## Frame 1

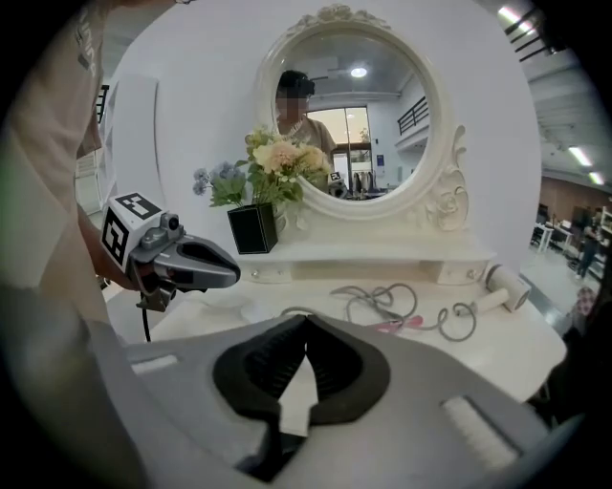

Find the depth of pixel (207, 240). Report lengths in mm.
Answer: 209
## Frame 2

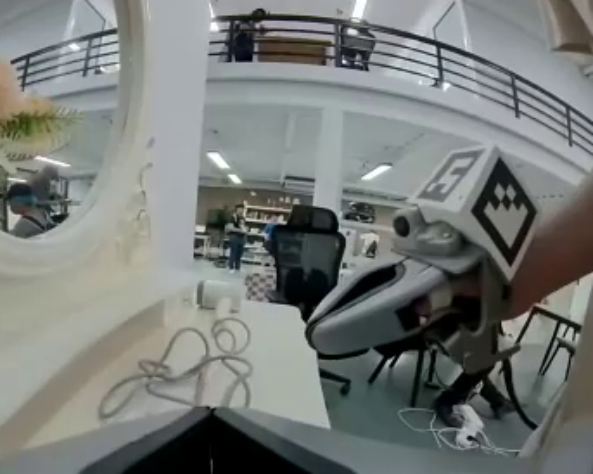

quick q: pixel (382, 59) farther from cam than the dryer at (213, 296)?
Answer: yes
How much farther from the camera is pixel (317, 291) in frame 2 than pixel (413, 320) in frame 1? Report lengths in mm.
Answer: 1561
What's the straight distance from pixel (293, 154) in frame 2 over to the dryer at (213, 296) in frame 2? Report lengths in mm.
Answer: 4195
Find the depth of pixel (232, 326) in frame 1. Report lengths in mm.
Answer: 267
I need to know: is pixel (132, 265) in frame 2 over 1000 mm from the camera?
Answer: no
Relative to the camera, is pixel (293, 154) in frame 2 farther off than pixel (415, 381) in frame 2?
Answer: yes
